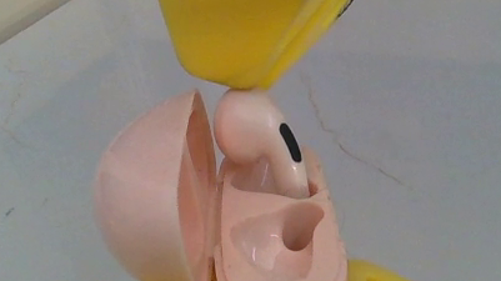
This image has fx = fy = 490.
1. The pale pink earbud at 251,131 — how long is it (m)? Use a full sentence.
In the real world, the longest dimension of the pale pink earbud at 251,131 is about 0.022 m.
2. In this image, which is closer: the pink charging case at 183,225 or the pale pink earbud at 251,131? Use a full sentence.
Of the pink charging case at 183,225 and the pale pink earbud at 251,131, nearest the camera position is the pink charging case.
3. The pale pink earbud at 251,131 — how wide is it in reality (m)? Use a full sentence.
The estimated width of the pale pink earbud at 251,131 is 0.012 m.
